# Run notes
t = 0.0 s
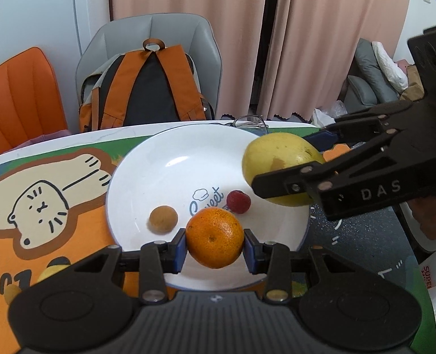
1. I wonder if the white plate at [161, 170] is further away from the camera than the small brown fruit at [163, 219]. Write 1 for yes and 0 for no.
1
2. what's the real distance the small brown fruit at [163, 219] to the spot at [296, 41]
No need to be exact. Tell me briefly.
That's roughly 60 in.
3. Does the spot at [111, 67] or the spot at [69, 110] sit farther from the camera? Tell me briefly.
Farther: the spot at [69, 110]
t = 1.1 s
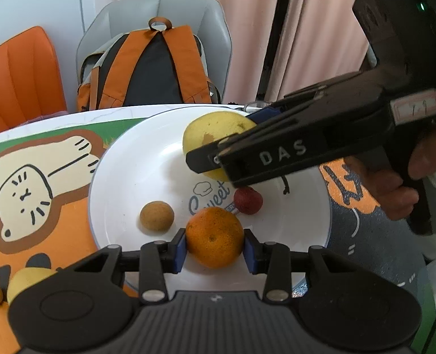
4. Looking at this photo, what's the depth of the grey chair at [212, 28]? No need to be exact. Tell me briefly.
19 in from the camera.
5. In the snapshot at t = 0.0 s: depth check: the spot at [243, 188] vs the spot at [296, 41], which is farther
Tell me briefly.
The spot at [296, 41] lies farther out.
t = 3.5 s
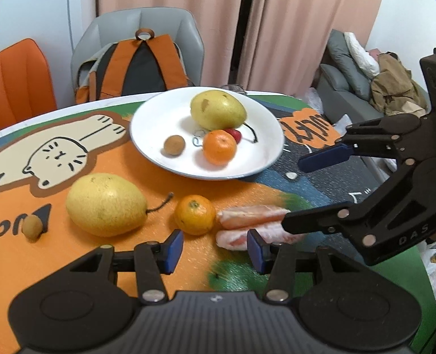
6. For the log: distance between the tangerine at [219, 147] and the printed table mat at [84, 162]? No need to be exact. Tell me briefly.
My estimate is 7 in.
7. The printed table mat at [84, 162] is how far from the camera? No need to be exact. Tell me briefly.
The printed table mat at [84, 162] sits about 10 in away.
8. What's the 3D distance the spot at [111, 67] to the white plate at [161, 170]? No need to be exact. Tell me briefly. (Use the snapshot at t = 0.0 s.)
I get 19 in.
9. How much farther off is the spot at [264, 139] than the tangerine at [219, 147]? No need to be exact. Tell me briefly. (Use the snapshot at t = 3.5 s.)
2 in farther.
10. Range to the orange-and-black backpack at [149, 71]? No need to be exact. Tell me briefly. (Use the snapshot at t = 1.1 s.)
Somewhere near 18 in.
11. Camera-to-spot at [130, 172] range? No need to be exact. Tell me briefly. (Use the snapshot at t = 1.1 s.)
Looks like 7 in.
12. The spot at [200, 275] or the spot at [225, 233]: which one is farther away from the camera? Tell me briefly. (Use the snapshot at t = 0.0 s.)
The spot at [200, 275], it's more distant.
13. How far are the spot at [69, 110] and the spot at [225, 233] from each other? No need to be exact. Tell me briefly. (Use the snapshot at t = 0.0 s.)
They're about 37 in apart.
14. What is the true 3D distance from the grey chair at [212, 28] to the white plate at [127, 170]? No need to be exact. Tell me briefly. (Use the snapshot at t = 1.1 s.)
20 in
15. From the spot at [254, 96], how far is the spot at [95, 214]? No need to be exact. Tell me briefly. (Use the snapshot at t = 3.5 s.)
Roughly 16 in in a straight line.
